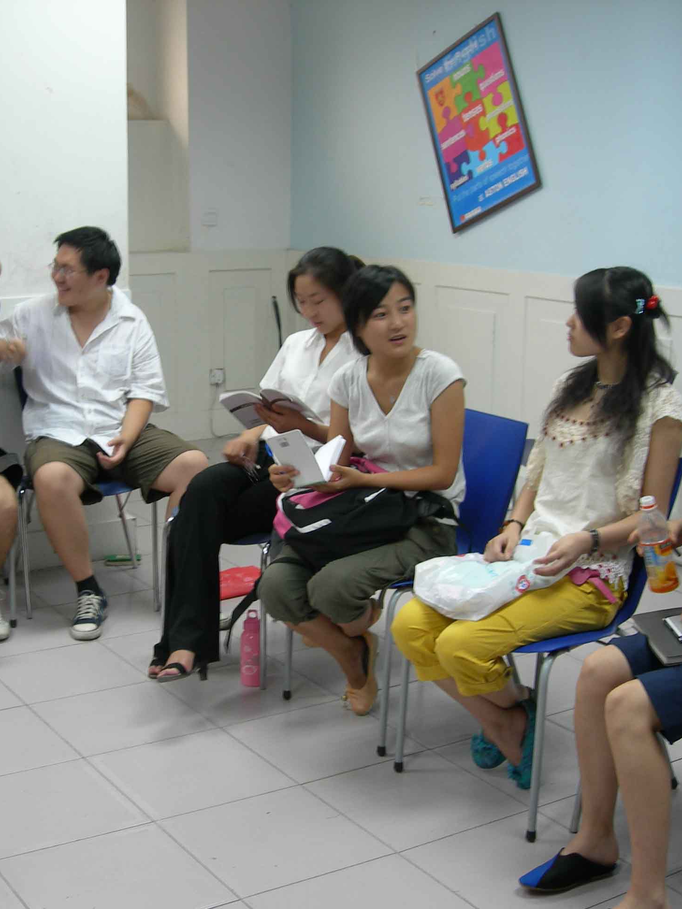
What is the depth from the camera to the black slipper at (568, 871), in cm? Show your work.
Edges: (528, 892), (616, 863)
Actual size parallel to the image plane ~ 19.1 cm
Apparent size = sqrt((616 - 528)**2 + (892 - 863)**2) = 93 px
Focal length ~ 1330 px
Distance from the camera = focal length * actual size / apparent size = 1330 * 19.1 / 93 = 273.2 cm
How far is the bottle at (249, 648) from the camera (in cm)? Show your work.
Edges: (250, 609), (251, 688)
Actual size parallel to the image plane ~ 23.1 cm
Apparent size = sqrt((251 - 250)**2 + (688 - 609)**2) = 79 px
Distance from the camera = focal length * actual size / apparent size = 1330 * 23.1 / 79 = 388.9 cm
